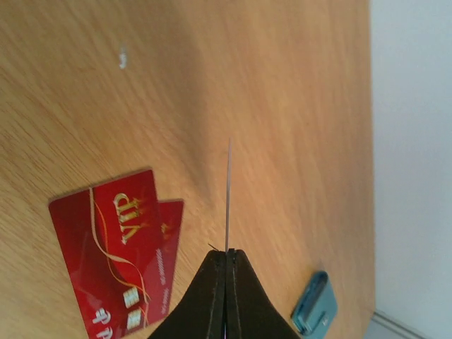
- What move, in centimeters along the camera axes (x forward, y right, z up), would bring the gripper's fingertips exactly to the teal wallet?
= (25.7, 11.8, -14.8)
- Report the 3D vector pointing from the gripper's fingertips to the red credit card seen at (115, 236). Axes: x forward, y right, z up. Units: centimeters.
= (5.3, -5.9, -0.3)
